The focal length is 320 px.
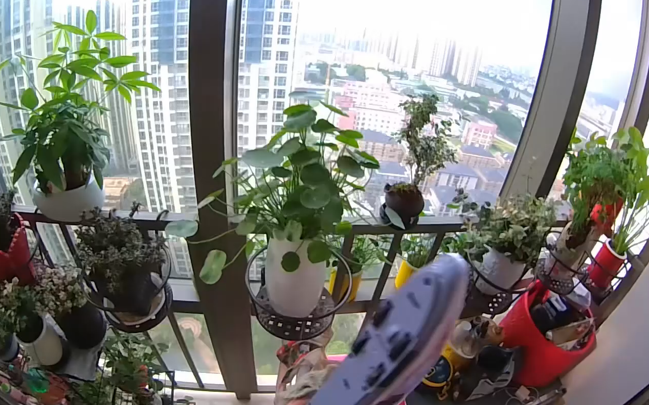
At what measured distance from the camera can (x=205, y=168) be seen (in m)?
0.569

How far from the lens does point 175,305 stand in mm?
838

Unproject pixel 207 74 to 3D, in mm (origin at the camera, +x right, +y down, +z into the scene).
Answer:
(-198, -217, 479)

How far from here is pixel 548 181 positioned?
752 millimetres

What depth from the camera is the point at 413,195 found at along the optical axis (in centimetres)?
69.8

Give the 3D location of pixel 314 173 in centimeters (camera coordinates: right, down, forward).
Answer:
(-1.2, -3.7, 40.0)

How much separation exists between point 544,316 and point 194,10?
1.295 meters

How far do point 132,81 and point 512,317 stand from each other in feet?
4.561

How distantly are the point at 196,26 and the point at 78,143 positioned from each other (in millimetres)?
315

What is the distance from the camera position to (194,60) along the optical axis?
45.9 cm

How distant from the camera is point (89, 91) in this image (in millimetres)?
527

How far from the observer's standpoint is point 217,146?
0.560 meters

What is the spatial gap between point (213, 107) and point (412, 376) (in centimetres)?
50.6

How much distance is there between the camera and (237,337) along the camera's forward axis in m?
0.918

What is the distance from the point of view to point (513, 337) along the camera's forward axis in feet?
3.074

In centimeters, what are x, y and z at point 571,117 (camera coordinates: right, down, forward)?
(70.0, -23.0, 66.1)
